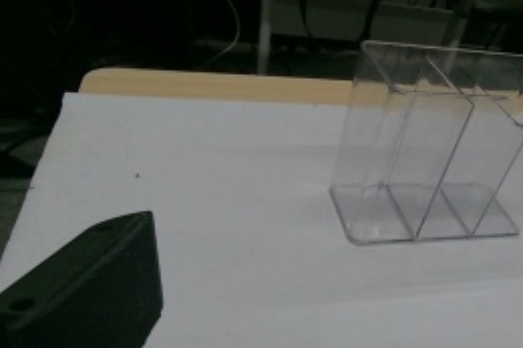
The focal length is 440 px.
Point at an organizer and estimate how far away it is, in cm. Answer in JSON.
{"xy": [463, 135], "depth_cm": 22.7}
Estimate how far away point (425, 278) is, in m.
0.26
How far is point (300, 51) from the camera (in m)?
2.02
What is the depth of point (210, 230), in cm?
25.3
